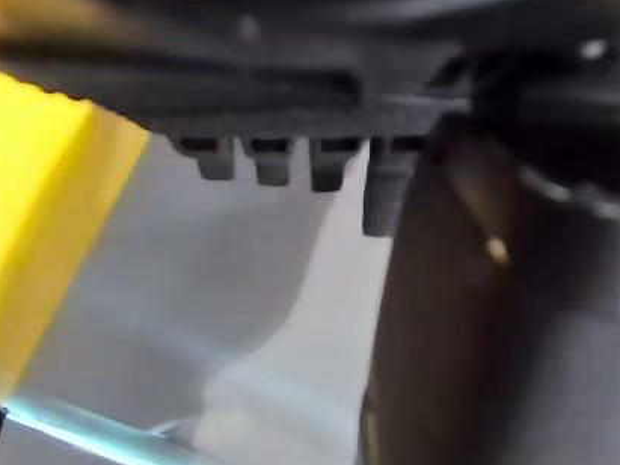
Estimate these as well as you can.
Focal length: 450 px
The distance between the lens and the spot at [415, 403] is 2.4 in.
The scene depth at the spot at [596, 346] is 1.8 in.
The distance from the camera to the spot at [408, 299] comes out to 2.5 in.
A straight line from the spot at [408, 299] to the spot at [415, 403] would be 0.5 in long.
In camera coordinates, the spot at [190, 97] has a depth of 2.5 in.
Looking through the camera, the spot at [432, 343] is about 2.3 in away.
